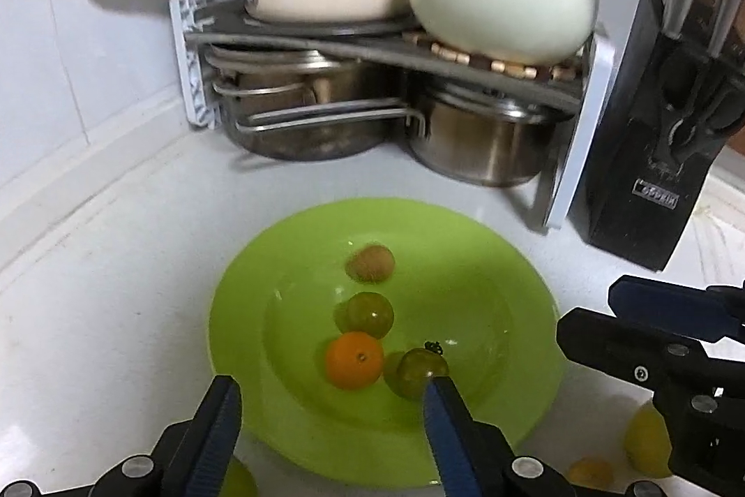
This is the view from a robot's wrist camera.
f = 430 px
[INFO] measured distance the orange fruit at (354, 358) to the green plate at (462, 289): 105 mm
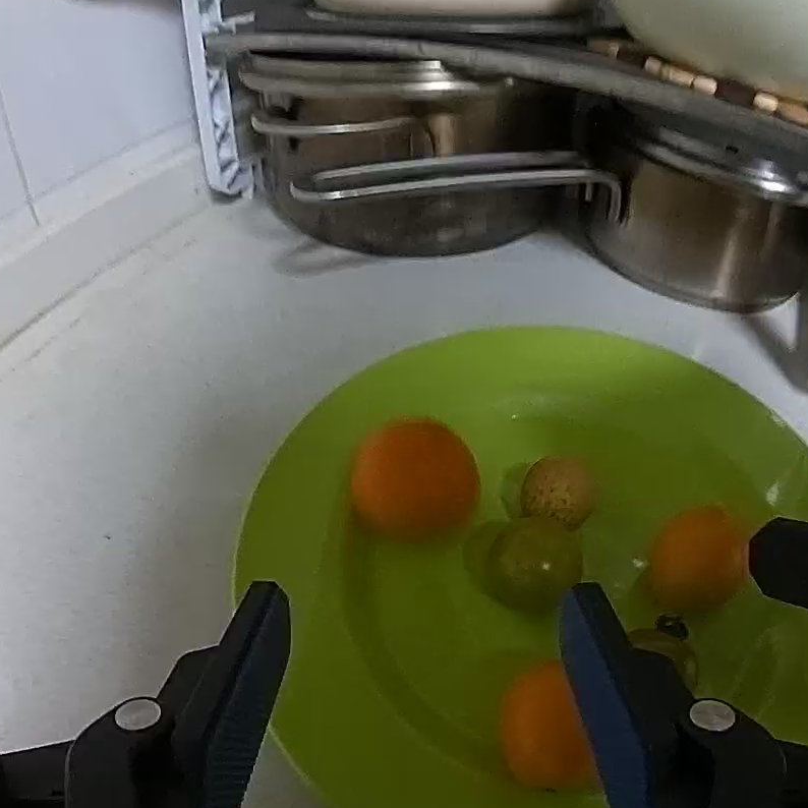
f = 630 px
[INFO] measured distance the green plate at (406, 657) to the orange at (411, 482): 53 mm
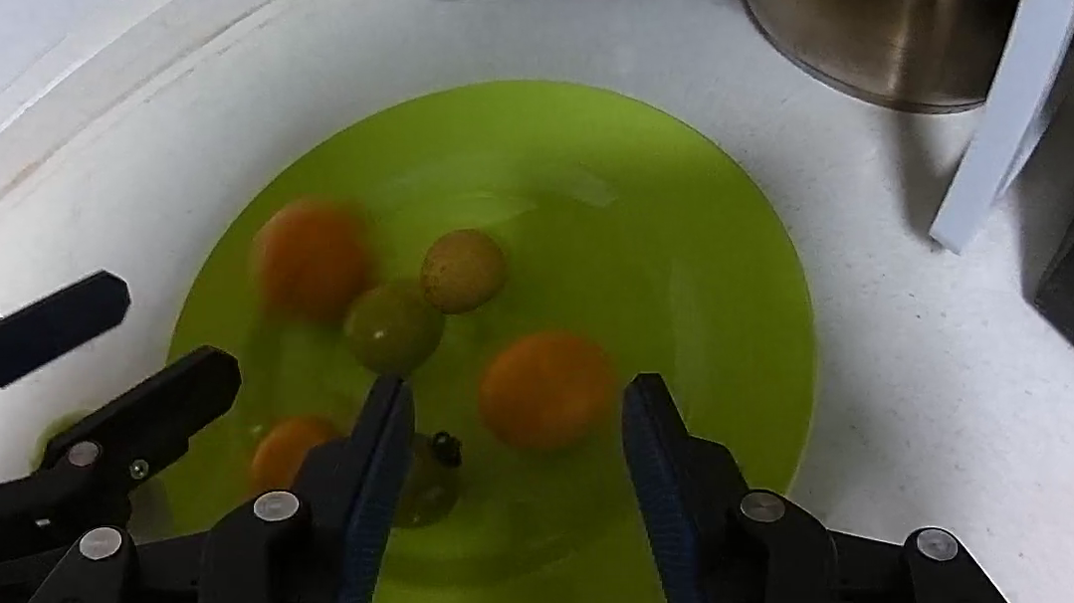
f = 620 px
[INFO] measured distance the small dimpled mandarin at (549, 386) to the lime-green plate at (638, 238): 68 mm
